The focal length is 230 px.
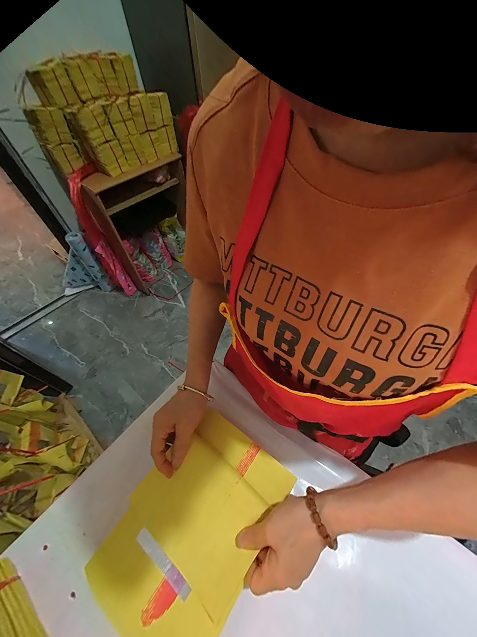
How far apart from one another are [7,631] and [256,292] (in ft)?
1.41

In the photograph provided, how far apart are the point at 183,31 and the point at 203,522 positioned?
6.893ft

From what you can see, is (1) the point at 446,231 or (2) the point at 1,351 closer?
(1) the point at 446,231

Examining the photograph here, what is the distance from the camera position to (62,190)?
1737 mm

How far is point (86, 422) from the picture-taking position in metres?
1.19

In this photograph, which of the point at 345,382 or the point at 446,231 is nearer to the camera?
the point at 446,231

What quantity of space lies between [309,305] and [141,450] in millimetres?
371

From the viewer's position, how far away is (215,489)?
29.2 cm

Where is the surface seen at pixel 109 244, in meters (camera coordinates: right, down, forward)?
(-0.908, -0.522, 1.590)

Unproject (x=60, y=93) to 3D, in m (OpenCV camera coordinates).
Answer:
(-0.930, -1.175, 1.186)

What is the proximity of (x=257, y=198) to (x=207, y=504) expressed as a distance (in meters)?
0.35

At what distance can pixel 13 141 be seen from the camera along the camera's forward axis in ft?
4.56

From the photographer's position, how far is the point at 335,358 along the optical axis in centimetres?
16.5

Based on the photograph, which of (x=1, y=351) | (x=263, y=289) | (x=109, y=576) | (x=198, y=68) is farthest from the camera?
(x=198, y=68)

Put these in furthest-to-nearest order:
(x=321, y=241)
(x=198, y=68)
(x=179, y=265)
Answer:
(x=179, y=265) → (x=198, y=68) → (x=321, y=241)

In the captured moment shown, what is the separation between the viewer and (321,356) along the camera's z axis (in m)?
0.17

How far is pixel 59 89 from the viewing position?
46.61 inches

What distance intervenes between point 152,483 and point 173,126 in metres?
1.88

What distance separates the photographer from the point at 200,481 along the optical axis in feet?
0.97

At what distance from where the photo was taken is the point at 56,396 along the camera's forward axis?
1272mm

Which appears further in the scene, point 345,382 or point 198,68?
point 198,68

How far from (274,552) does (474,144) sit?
1.143 ft

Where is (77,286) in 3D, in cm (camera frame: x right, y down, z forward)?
(-137.3, -27.5, 193.3)
